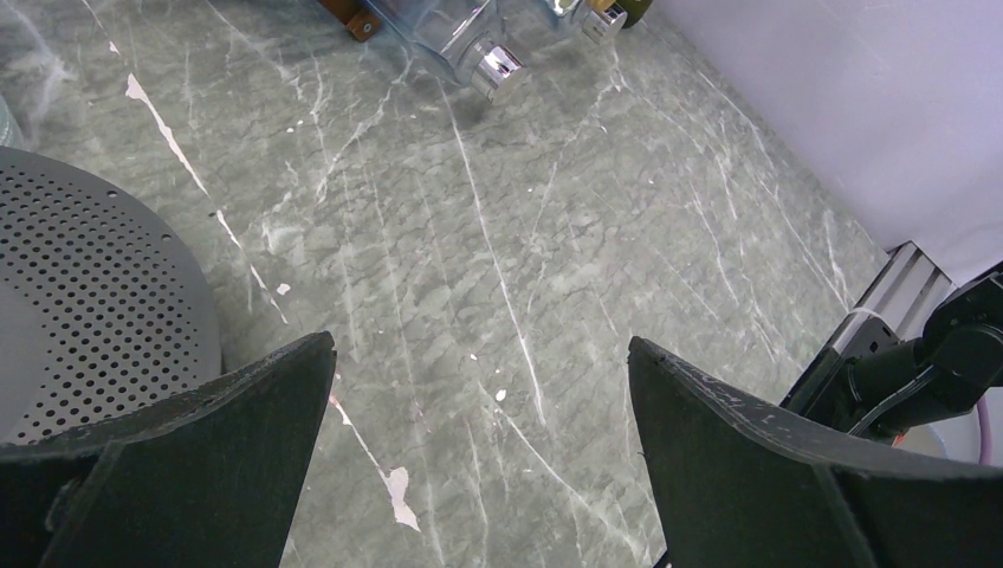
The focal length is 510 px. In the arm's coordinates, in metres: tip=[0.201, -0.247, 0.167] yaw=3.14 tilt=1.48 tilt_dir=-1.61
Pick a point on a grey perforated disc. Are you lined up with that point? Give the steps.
Grey perforated disc: at (109, 328)
Going straight down, the gripper lands at: (375, 468)
Error right in the picture: about -0.119 m
Error up in the picture: about 0.025 m
Picture right, in the arm's axes = (cos(yaw), sin(yaw)) = (cos(3.14), sin(3.14)) = (-1.000, 0.002)
Picture up, in the arm's axes = (-sin(yaw), cos(yaw)) = (-0.002, -1.000)
Move = error right * picture right + error up * picture up = -0.119 * (-1.000, 0.002) + 0.025 * (-0.002, -1.000) = (0.119, -0.025) m
Goal = tip + move = (0.201, -0.247) + (0.119, -0.025) = (0.320, -0.272) m
Distance to move = sqrt(0.119^2 + (-0.025)^2) = 0.122 m
Lined up (within 0.02 m)? 0.122 >= 0.02, so no
